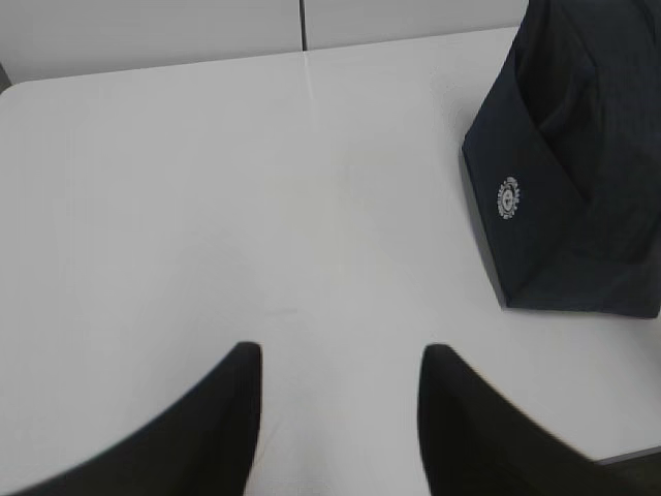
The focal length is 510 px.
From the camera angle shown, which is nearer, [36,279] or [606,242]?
[606,242]

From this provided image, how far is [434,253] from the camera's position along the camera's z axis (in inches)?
18.10

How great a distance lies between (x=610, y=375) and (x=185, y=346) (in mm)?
322

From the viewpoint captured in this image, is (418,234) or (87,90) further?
(87,90)

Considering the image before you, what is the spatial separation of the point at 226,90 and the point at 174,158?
0.466 feet

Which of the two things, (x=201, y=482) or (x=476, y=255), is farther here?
(x=476, y=255)

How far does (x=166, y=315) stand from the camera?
0.421 metres

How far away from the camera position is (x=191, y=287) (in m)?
0.440

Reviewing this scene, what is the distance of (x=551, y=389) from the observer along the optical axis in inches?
14.62

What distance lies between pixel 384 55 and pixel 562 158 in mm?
405

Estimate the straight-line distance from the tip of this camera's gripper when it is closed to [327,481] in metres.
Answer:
0.247

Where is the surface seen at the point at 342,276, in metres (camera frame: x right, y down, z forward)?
(0.011, 0.040, 0.445)

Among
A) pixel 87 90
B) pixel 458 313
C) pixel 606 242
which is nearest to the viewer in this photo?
pixel 606 242

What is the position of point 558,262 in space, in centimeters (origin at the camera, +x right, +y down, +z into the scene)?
(16.0, 2.2, 35.9)

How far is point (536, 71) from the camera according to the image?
0.392 meters

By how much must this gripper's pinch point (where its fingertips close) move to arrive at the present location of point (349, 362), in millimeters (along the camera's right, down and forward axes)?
(12, 65, 269)

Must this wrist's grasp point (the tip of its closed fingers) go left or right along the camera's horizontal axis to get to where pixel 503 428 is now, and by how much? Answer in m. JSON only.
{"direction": "right", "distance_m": 0.024}

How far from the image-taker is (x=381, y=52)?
0.709m

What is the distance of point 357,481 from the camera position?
1.089 feet

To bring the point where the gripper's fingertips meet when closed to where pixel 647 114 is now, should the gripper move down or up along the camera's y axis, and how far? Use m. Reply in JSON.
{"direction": "up", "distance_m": 0.106}

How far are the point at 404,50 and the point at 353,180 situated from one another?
0.923 ft

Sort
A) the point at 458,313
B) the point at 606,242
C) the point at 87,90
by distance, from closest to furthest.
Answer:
1. the point at 606,242
2. the point at 458,313
3. the point at 87,90

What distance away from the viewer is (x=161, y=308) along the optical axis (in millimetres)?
426

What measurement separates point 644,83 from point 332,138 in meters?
0.327

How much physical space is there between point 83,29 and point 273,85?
0.827ft

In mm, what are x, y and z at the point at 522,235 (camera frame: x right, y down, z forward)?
(148, 3, 395)

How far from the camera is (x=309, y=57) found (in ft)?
2.313
